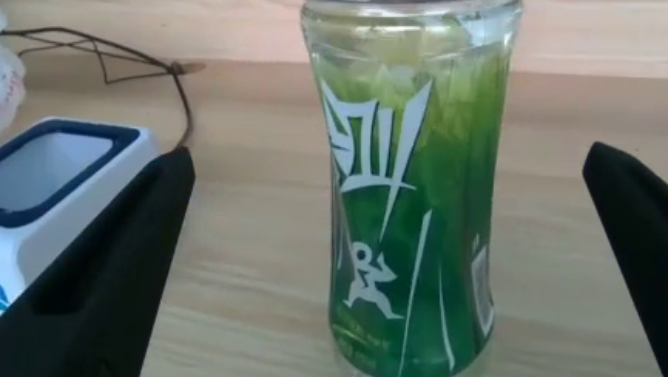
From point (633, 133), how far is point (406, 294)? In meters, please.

0.30 m.

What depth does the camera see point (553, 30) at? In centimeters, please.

49 cm.

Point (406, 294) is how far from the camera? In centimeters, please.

18 cm.

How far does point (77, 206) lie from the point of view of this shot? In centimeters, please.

27 cm.

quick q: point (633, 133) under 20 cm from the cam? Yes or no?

No.

